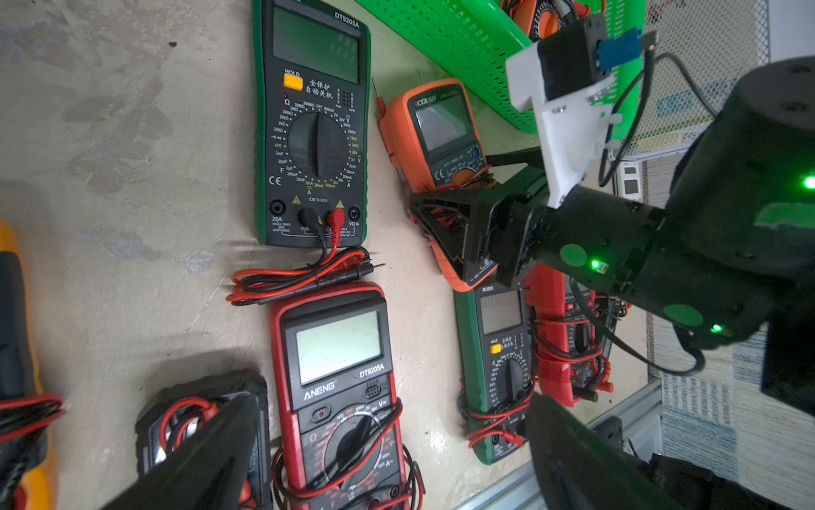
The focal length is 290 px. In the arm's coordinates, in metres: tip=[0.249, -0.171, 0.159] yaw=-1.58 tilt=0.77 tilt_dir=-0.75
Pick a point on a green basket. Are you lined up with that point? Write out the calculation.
Green basket: at (479, 38)
Going straight down, the gripper lands at: (304, 341)
Offset right in the image: about 0.124 m
Offset up in the image: about 0.218 m
Image right, in the arm's axes = (cos(yaw), sin(yaw)) = (cos(-1.58), sin(-1.58)) = (-0.009, -1.000)
Image up, in the arm's axes = (-sin(yaw), cos(yaw)) = (1.000, -0.009)
Move = offset right * image right + offset up * image up = 0.124 * (-0.009, -1.000) + 0.218 * (1.000, -0.009) = (0.217, -0.126) m
Goal = tip + move = (0.249, -0.171) + (0.217, -0.126) = (0.466, -0.297) m
Length of the move = sqrt(0.217^2 + (-0.126)^2) = 0.251 m
Lined up (within 0.02 m)? 0.251 >= 0.02, so no
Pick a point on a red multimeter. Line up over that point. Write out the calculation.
Red multimeter: at (338, 404)
Going straight down, the gripper lands at: (304, 341)
Offset right in the image: about 0.024 m
Offset up in the image: about -0.045 m
Image right, in the arm's axes = (cos(yaw), sin(yaw)) = (cos(-1.58), sin(-1.58)) = (-0.009, -1.000)
Image up, in the arm's axes = (-sin(yaw), cos(yaw)) = (1.000, -0.009)
Move = offset right * image right + offset up * image up = 0.024 * (-0.009, -1.000) + (-0.045) * (1.000, -0.009) = (-0.045, -0.024) m
Goal = tip + move = (0.249, -0.171) + (-0.045, -0.024) = (0.204, -0.195) m
Length of the move = sqrt((-0.045)^2 + (-0.024)^2) = 0.051 m
Already lined up (within 0.02 m)? 0.051 >= 0.02, so no
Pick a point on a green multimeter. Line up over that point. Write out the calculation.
Green multimeter: at (312, 43)
Going straight down, the gripper lands at: (304, 341)
Offset right in the image: about 0.002 m
Offset up in the image: about 0.192 m
Image right, in the arm's axes = (cos(yaw), sin(yaw)) = (cos(-1.58), sin(-1.58)) = (-0.009, -1.000)
Image up, in the arm's axes = (-sin(yaw), cos(yaw)) = (1.000, -0.009)
Move = offset right * image right + offset up * image up = 0.002 * (-0.009, -1.000) + 0.192 * (1.000, -0.009) = (0.192, -0.004) m
Goal = tip + move = (0.249, -0.171) + (0.192, -0.004) = (0.441, -0.175) m
Length of the move = sqrt(0.192^2 + (-0.004)^2) = 0.192 m
Already lined up (within 0.02 m)? 0.192 >= 0.02, so no
